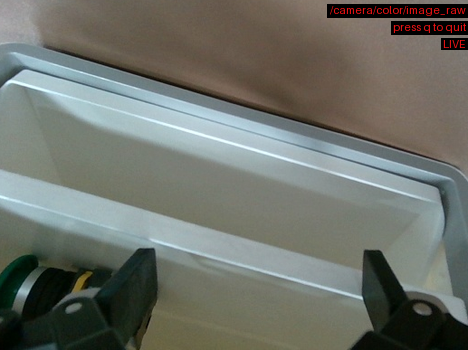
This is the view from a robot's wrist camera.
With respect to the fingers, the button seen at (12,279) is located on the left.
